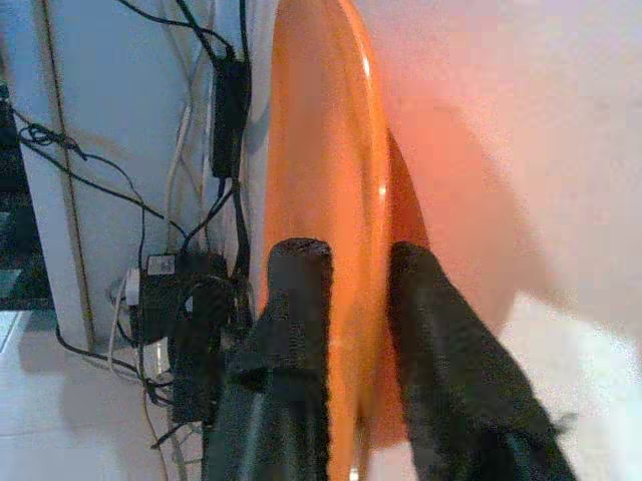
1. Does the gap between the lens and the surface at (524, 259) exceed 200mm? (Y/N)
N
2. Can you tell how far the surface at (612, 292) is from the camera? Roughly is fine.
77mm
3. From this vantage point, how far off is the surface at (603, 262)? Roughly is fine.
78mm
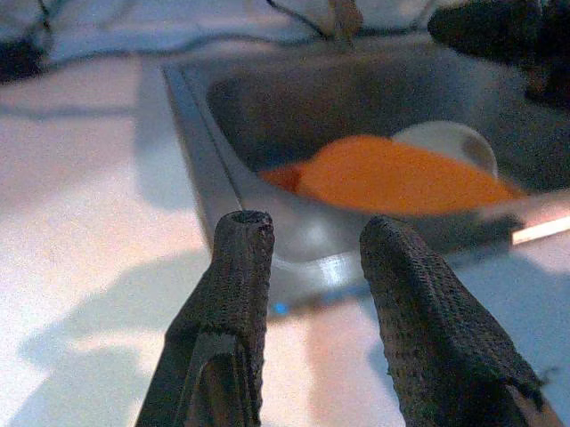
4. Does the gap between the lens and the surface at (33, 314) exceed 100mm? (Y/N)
Y
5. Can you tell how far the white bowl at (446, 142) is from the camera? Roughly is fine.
481mm
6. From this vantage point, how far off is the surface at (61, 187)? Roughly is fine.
234mm
